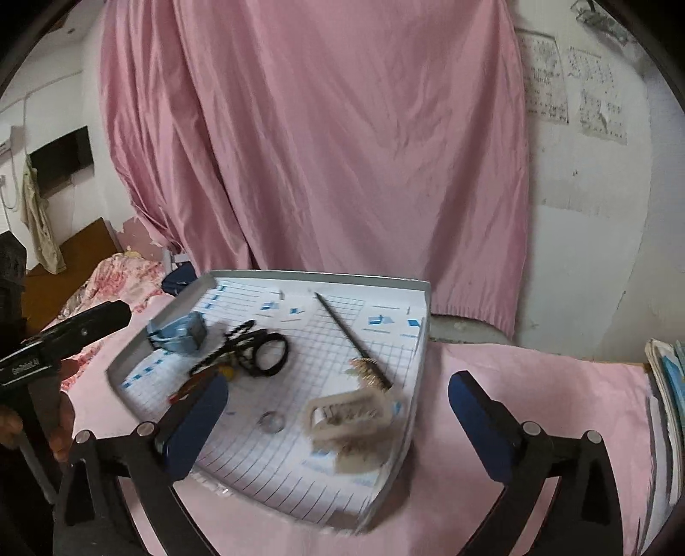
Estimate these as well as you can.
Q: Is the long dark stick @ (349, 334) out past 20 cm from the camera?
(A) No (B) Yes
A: (B) Yes
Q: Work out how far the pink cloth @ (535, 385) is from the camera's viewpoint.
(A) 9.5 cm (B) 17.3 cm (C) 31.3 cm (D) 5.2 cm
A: (B) 17.3 cm
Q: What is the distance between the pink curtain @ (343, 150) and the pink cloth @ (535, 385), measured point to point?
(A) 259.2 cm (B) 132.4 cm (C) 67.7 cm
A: (C) 67.7 cm
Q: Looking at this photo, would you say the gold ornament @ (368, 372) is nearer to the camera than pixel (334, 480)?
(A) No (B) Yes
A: (A) No
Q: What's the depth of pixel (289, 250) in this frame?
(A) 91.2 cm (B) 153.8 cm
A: (A) 91.2 cm
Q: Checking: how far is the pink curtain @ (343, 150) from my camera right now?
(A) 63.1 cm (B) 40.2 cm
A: (A) 63.1 cm
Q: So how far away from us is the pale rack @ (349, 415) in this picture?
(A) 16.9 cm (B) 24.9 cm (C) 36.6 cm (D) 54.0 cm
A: (A) 16.9 cm
